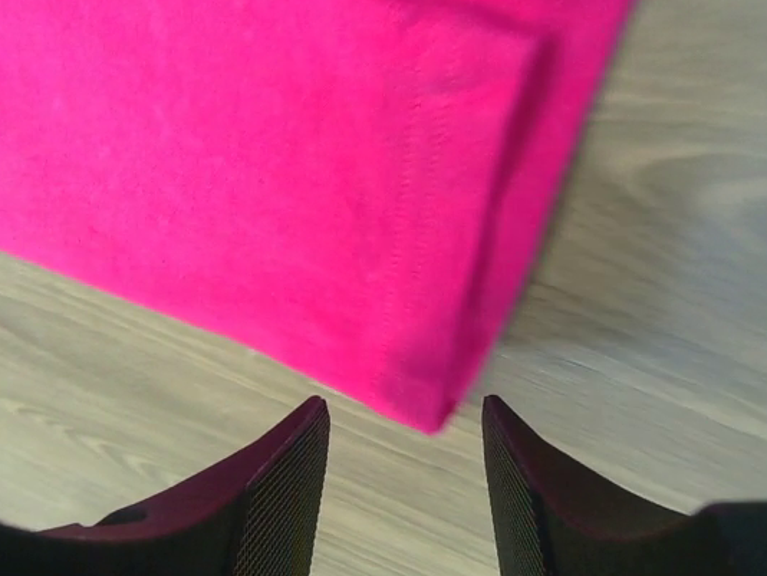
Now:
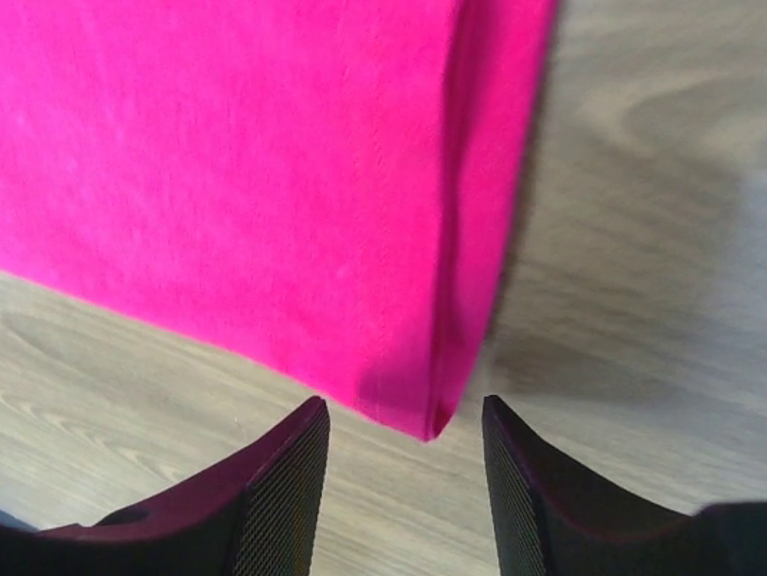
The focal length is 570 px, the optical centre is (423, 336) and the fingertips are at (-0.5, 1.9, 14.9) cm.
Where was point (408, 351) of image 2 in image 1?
[425, 353]
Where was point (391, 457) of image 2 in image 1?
[378, 451]
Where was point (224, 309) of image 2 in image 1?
[243, 303]
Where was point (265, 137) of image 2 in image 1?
[319, 146]
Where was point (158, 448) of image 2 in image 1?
[128, 438]
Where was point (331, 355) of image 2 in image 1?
[345, 353]
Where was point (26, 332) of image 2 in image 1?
out of view
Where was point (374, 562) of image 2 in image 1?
[341, 552]
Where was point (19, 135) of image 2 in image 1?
[51, 119]
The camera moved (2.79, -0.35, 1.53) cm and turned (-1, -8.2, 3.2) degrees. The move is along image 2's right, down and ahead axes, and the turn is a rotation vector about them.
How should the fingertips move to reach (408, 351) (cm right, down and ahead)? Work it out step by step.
Match in image 1: (425, 353)
Lens distortion: small
With the camera's turn undone = (425, 353) rotated by (1, 8.2, -3.2) degrees = (508, 341)
Parallax in x = 508 − 408 = 100 px
Pixels from centre = 508 − 423 = 85 px
Depth = (focal length × move right − pixels from centre × move ahead) / parallax = (570 × 2.79 − 85 × 1.53) / 100 = (1590.3 − 130.05) / 100 = 1460.25 / 100 = 14.6 cm
Right of the camera = (x − centre x) × depth / focal length = (408 − 423) × 14.6 / 570 = -0.4 cm
Down from the camera = (y − centre y) × depth / focal length = (351 − 336) × 14.6 / 570 = 0.4 cm
Offset = (right, down, depth) − fingertips = (-0.4, 0.4, 14.6) − (-0.5, 1.9, 14.9) = (0.1, -1.5, -0.3) cm
Between the fingers? maybe
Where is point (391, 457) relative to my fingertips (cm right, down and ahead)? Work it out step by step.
Match in image 1: (378, 451)
Lens distortion: small
With the camera's turn undone = (378, 451) rotated by (1, 8.2, -3.2) degrees = (466, 441)
Parallax in x = 466 − 391 = 75 px
Pixels from centre = 466 − 423 = 43 px
Depth = (focal length × move right − pixels from centre × move ahead) / parallax = (570 × 2.79 − 43 × 1.53) / 75 = (1590.3 − 65.79) / 75 = 1524.51 / 75 = 20.3 cm
Right of the camera = (x − centre x) × depth / focal length = (391 − 423) × 20.3 / 570 = -1.1 cm
Down from the camera = (y − centre y) × depth / focal length = (457 − 336) × 20.3 / 570 = 4.3 cm
Offset = (right, down, depth) − fingertips = (-1.1, 4.3, 20.3) − (-0.5, 1.9, 14.9) = (-0.6, 2.4, 5.4) cm
Between the fingers? no
